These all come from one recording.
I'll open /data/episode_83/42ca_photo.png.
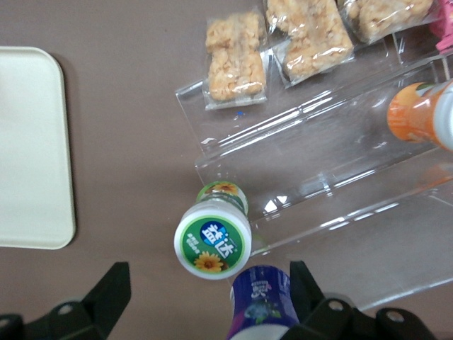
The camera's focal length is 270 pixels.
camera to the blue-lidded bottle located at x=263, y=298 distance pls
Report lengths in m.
0.175
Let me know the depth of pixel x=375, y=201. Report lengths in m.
0.348
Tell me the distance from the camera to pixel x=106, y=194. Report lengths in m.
0.371
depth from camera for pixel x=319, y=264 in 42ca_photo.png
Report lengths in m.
0.369
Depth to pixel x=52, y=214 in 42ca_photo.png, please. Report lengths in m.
0.379
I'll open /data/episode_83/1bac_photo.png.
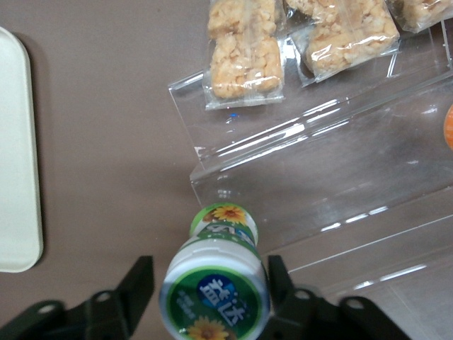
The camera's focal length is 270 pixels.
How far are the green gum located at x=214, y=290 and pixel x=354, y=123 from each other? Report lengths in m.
0.223
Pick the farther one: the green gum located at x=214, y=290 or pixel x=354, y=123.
pixel x=354, y=123
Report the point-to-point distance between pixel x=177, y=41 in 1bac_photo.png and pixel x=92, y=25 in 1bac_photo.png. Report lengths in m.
0.088
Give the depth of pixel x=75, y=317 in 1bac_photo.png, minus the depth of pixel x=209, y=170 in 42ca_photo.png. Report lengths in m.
-0.255
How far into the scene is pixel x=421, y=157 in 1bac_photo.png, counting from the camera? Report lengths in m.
0.276
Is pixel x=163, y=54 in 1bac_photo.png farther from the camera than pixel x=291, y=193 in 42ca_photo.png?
no
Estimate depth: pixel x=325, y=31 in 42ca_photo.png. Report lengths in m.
0.266
